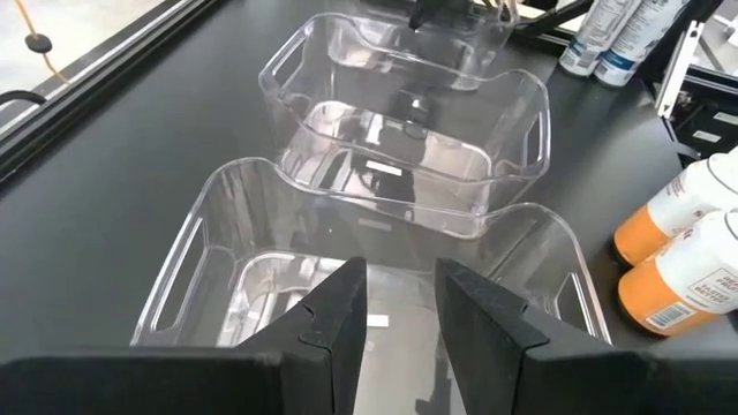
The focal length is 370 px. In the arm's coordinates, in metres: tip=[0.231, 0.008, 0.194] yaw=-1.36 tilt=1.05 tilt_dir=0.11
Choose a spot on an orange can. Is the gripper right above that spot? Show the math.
Orange can: pixel (677, 289)
Spot straight below the gripper: below the image
Offset right in the image ~ 0.261 m
Offset up in the image ~ 0.085 m
Image right, in the arm's axes = (cos(yaw), sin(yaw)) = (cos(-1.36), sin(-1.36)) = (0.209, -0.978)
Image up, in the arm's axes = (-sin(yaw), cos(yaw)) = (0.978, 0.209)
Move = offset right * image right + offset up * image up = 0.261 * (0.209, -0.978) + 0.085 * (0.978, 0.209) = (0.138, -0.237) m
Target = tip + move = (0.231, 0.008) + (0.138, -0.237) = (0.369, -0.229) m
Length of the move = sqrt(0.138**2 + (-0.237)**2) = 0.274 m
Lined up (within 0.02 m)? 0.274 >= 0.02, so no
